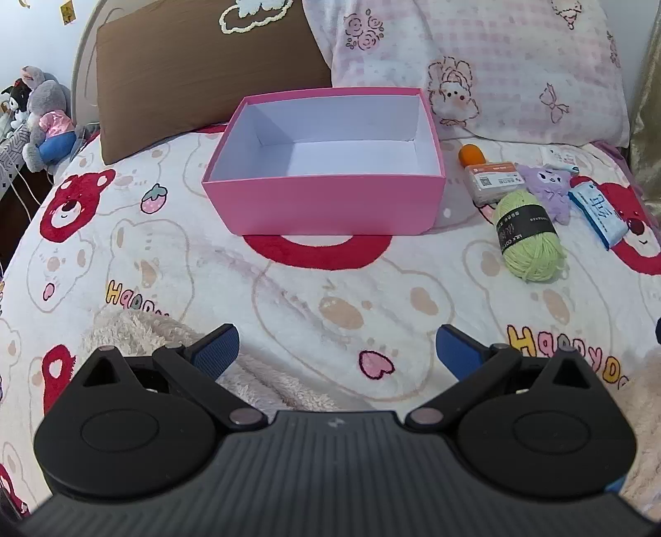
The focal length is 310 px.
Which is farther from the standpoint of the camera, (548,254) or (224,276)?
(224,276)

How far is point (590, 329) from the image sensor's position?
0.940 feet

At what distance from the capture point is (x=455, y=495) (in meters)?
0.038

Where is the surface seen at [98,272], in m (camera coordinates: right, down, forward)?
(-0.406, 0.030, 0.419)

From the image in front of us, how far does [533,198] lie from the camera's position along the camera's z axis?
0.333 m

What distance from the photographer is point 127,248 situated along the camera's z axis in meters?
0.438

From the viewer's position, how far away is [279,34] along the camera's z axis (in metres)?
0.462

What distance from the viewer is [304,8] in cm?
41.5

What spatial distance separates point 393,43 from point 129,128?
0.579 meters

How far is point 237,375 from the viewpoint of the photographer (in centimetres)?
23.3

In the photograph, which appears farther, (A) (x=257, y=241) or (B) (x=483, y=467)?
(A) (x=257, y=241)

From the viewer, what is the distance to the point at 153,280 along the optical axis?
0.400m

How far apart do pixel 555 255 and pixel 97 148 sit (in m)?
1.008

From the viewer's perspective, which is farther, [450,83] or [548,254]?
[450,83]

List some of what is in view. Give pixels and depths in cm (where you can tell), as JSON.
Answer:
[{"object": "orange label", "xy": [491, 184], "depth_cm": 40.1}, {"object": "blanket", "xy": [289, 297], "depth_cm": 36.7}, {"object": "brown cushion", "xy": [198, 82], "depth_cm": 51.3}, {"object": "purple plush toy", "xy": [547, 191], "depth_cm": 38.2}, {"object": "open pink box", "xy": [326, 198], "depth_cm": 35.3}, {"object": "blue tissue pack", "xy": [599, 213]}]

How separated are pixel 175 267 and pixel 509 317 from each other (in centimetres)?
44.7

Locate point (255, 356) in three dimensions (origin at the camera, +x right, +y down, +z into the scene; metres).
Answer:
(-0.088, 0.113, 0.324)

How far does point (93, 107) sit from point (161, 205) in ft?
2.321
